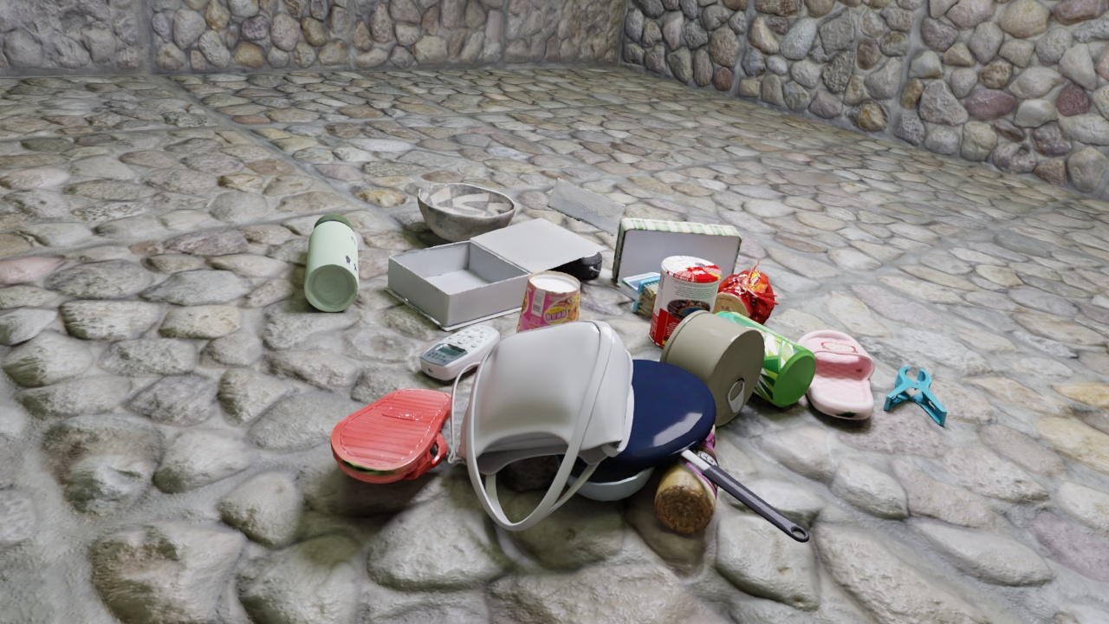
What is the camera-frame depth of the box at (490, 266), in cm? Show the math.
Edge pixels: (400, 300), (621, 206)
Real size across the line of sight ≈ 38.3 cm
Size in the image = √((621 − 400)² + (300 − 206)²) = 240 px
Focal length ≈ 800 px
Distance = focal length × real size ÷ size in the image = 800 × 38.3 ÷ 240 = 127.7 cm
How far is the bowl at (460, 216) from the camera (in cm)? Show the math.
Edge pixels: (422, 215), (515, 204)
Real size across the line of sight ≈ 16.9 cm
Size in the image = √((515 − 422)² + (215 − 204)²) = 94 px
Distance = focal length × real size ÷ size in the image = 800 × 16.9 ÷ 94 = 143.8 cm
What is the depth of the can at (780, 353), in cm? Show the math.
Edge pixels: (715, 313), (815, 365)
Real size across the line of sight ≈ 15.2 cm
Size in the image = √((815 − 715)² + (365 − 313)²) = 113 px
Distance = focal length × real size ÷ size in the image = 800 × 15.2 ÷ 113 = 107.6 cm
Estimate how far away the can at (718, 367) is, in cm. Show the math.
Edge pixels: (682, 320), (749, 398)
Real size across the line of sight ≈ 12.7 cm
Size in the image = √((749 − 682)² + (398 − 320)²) = 103 px
Distance = focal length × real size ÷ size in the image = 800 × 12.7 ÷ 103 = 98.6 cm
